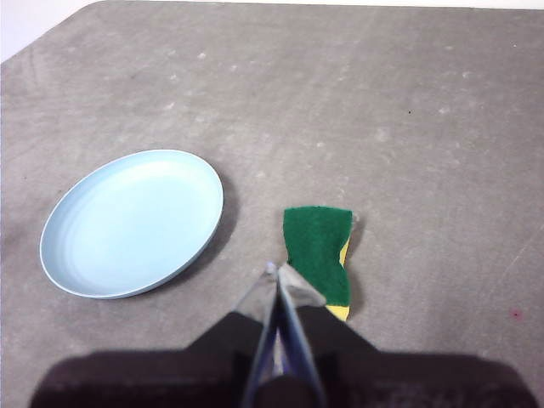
Seen from the camera, which is farther off, the spot at pixel (x=278, y=246) or the spot at pixel (x=511, y=273)?
The spot at pixel (x=278, y=246).
Could you estimate how far the spot at pixel (x=83, y=96) is from the camera?
Around 64.6 cm.
Say the depth of the spot at pixel (x=333, y=221).
Around 35.8 cm.
Can you tell how far the spot at pixel (x=367, y=206) is from the camera?
Around 40.6 cm.
How much deeper does the spot at pixel (x=173, y=52) sit in the image than the spot at pixel (x=532, y=152)?
Around 28.2 cm.
